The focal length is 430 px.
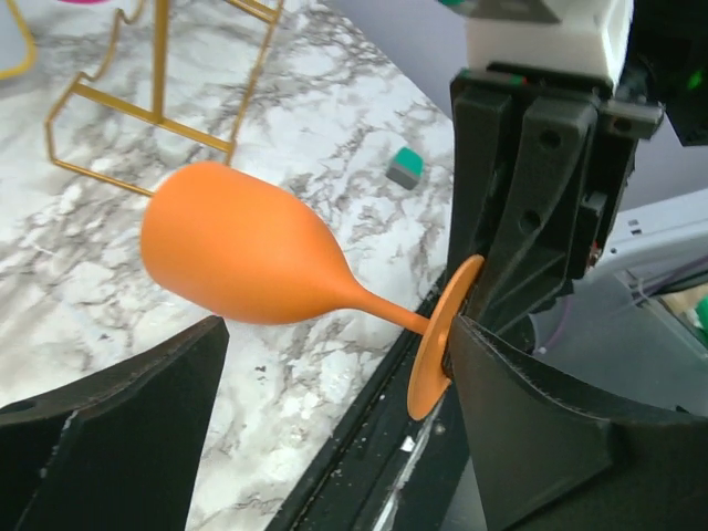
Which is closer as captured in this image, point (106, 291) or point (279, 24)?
point (106, 291)

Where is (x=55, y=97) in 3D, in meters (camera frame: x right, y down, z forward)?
(-0.303, -0.174, 0.430)

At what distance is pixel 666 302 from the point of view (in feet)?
2.517

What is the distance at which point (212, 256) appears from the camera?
0.207 metres

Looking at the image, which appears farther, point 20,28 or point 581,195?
point 20,28

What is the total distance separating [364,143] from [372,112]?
66 millimetres

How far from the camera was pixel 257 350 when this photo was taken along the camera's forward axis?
421 millimetres

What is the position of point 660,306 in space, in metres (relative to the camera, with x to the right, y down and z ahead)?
(0.538, 0.064, 0.761)

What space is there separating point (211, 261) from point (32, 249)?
263 mm

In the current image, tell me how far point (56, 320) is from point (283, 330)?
195mm

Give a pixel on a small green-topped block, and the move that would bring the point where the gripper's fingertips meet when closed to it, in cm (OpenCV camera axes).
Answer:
(406, 166), offset (7.3, -16.0, 43.9)

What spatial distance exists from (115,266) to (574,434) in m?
0.415

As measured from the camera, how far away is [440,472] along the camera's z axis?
45.2 centimetres

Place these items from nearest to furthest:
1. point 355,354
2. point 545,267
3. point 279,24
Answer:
point 545,267 → point 355,354 → point 279,24

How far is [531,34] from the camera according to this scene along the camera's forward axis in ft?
0.509

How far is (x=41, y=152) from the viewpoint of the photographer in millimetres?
404

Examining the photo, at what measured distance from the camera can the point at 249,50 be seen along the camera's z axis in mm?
575

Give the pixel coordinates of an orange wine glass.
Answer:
[238, 260]

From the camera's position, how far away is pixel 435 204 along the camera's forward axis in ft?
2.025
